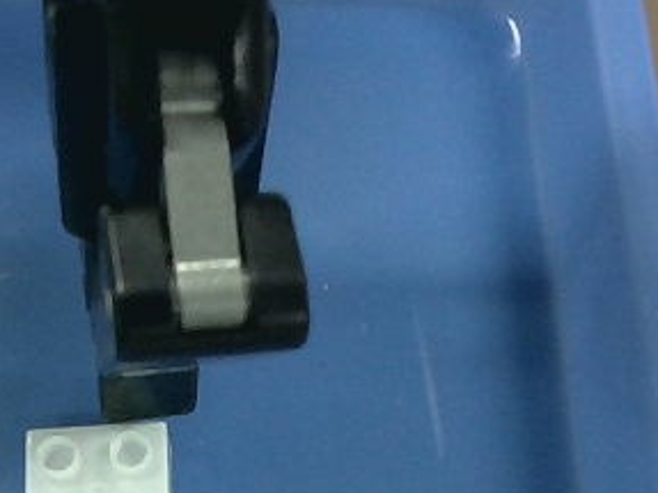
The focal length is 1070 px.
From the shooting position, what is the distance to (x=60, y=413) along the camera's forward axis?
0.904ft

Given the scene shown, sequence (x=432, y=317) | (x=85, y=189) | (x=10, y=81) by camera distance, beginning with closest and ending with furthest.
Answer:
(x=85, y=189)
(x=432, y=317)
(x=10, y=81)

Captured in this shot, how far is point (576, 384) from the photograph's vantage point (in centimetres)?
27.1

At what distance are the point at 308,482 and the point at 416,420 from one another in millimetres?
33

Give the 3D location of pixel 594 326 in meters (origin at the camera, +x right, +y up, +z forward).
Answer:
(0.067, -0.020, 0.269)

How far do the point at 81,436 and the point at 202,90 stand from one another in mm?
122

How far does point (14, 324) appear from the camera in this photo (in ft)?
0.938

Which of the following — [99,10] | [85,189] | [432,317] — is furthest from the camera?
[432,317]

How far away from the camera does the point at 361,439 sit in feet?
0.912

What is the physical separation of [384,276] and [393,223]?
17 mm

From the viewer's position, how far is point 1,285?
29.1 centimetres

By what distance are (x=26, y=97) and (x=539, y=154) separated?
0.492 feet

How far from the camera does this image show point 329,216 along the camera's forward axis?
0.307 m

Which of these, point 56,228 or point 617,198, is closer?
point 617,198

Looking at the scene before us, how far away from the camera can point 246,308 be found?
6.19 inches

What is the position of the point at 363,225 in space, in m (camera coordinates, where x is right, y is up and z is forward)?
(0.010, 0.006, 0.306)

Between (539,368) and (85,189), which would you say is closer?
(85,189)

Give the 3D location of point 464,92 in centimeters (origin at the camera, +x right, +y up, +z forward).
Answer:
(4.1, 4.6, 32.9)

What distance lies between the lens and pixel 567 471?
10.62 inches

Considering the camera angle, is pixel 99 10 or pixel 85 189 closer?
pixel 99 10

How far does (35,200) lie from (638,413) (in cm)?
17.3

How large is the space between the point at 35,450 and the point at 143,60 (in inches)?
5.00

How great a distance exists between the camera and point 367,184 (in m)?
0.312
